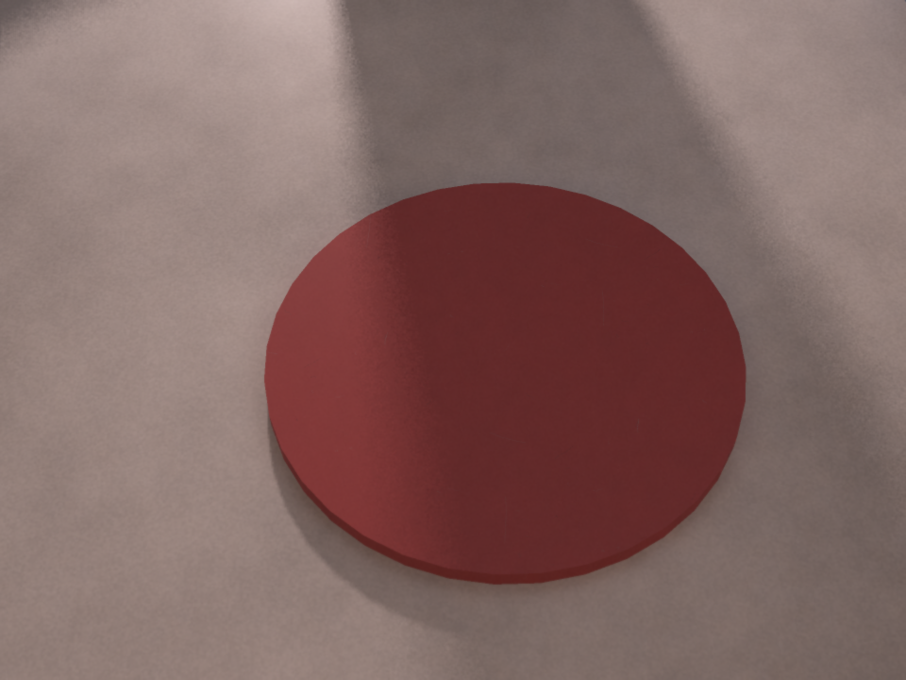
Query: how far away is the spot at (532, 371) from the camera in this shot
Measure in centimetres. Format: JSON
Result: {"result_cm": 25.1}
Query: Length of the straight line joining the coaster located at (505, 382) and the spot at (587, 538), in centimetres? Format: JSON
Result: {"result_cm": 3.7}
Query: Can you tell how far the spot at (527, 538) is from the camera, in centimetres? Format: JSON
Result: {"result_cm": 22.9}
Query: How far away from the viewer does the spot at (282, 542) sit, in centimetres? Format: JSON
Result: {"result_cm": 23.4}
Query: What depth does the camera see the coaster located at (505, 382) at, in centimetres? Format: JSON
Result: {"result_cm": 25.0}
